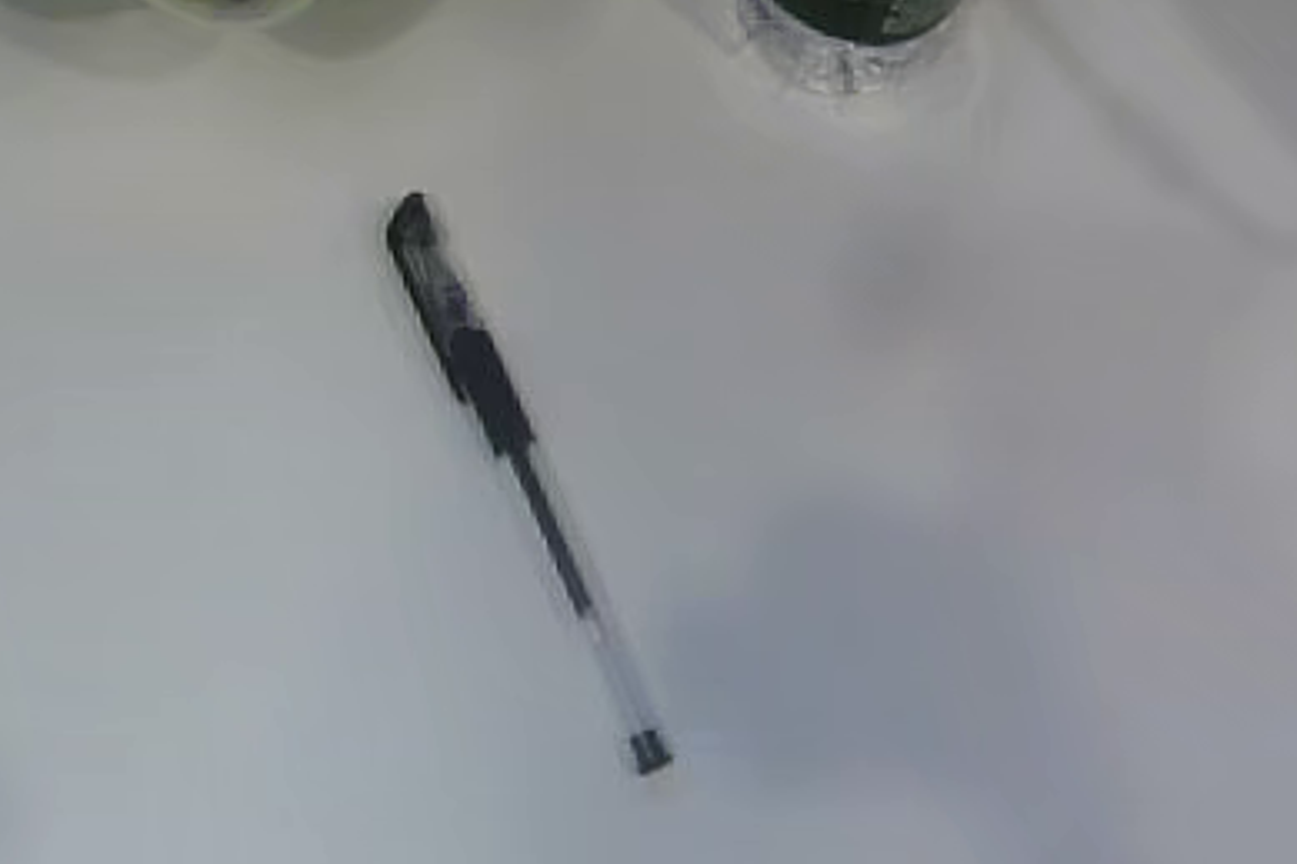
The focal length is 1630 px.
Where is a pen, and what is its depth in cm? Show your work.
Pixel: (468, 355)
Opposite edges: (398, 209), (664, 765)
Size in the image = sqrt((664 - 398)**2 + (765 - 209)**2) = 616 px
True size ~ 14.8 cm
Depth = focal length * true size / size in the image = 1630 * 14.8 / 616 = 39.2 cm
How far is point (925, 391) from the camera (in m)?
0.410
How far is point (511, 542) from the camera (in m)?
0.383
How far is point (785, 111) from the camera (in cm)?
42.3
